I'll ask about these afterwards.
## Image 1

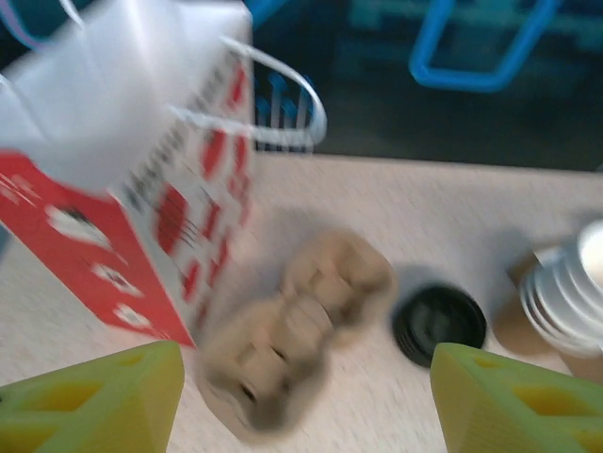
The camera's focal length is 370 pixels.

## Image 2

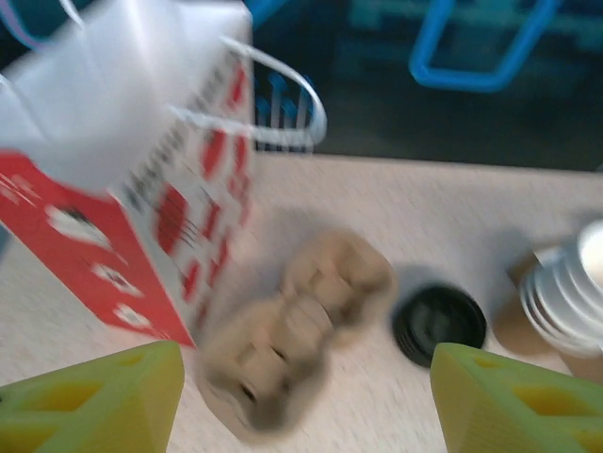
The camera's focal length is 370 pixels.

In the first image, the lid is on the right.
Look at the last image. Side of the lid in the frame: right.
